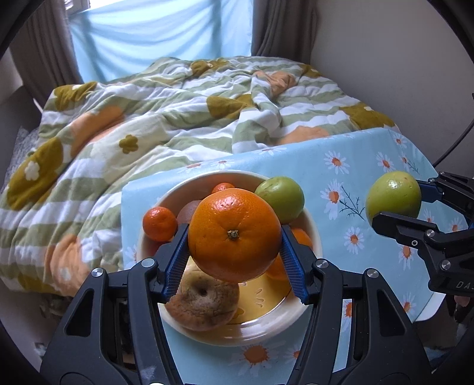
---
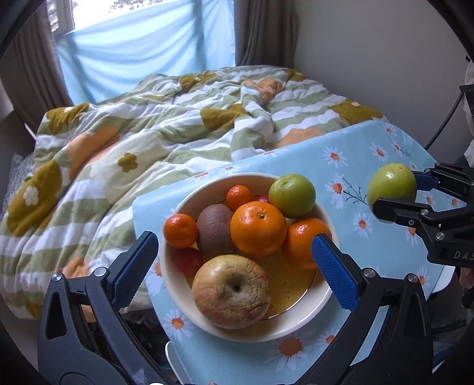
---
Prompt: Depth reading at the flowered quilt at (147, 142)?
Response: 21.6 inches

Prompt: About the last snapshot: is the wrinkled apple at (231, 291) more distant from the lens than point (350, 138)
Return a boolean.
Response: false

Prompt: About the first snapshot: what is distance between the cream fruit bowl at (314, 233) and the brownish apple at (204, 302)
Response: 5.3 inches

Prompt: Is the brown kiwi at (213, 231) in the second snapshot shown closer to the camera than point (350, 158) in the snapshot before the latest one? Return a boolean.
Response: true

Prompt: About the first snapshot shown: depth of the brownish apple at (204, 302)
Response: 4.8 inches

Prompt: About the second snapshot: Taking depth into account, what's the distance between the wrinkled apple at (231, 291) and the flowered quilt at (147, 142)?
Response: 21.8 inches

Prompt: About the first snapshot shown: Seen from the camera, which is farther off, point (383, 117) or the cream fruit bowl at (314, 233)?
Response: point (383, 117)

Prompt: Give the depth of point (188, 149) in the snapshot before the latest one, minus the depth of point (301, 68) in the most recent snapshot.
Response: -25.2 inches

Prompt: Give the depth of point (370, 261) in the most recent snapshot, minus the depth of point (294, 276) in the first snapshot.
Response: 4.3 inches

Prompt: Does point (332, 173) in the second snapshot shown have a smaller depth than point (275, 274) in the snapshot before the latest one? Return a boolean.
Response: false

